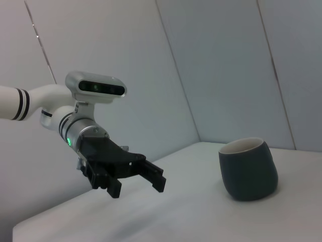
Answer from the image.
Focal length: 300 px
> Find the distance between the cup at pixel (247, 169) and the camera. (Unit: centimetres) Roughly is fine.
approx. 50 centimetres
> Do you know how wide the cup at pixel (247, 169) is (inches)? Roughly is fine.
approx. 4 inches
